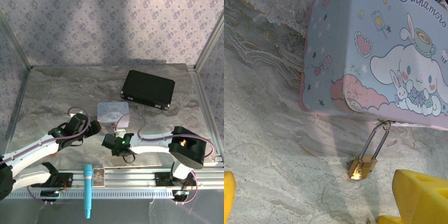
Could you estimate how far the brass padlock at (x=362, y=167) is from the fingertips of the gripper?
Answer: That's about 12.8 cm.
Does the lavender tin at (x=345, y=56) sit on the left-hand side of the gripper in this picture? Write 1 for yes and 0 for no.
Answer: 0
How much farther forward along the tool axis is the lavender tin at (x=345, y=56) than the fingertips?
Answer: Roughly 6.1 cm.
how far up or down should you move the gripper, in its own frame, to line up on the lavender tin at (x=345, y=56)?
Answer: Roughly 5.2 cm up.
